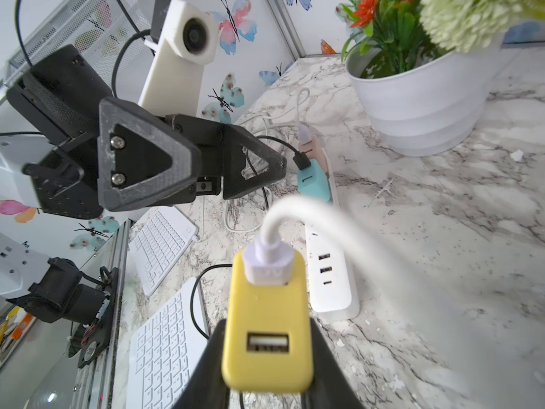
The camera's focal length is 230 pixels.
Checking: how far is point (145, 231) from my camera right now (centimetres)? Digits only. 58.2
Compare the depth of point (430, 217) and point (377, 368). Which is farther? point (430, 217)
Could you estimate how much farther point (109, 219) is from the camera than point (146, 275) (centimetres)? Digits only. 23.5
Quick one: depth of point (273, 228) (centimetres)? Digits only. 6.4
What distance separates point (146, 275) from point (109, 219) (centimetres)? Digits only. 36.1
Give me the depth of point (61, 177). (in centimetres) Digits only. 20.6
